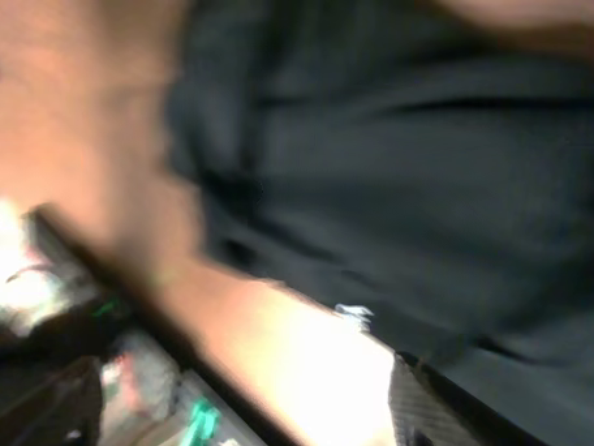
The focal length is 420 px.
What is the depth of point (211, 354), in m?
0.35
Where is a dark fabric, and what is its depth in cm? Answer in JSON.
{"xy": [422, 164], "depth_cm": 16.6}
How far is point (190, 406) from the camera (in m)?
0.35
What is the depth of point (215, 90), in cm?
20.4
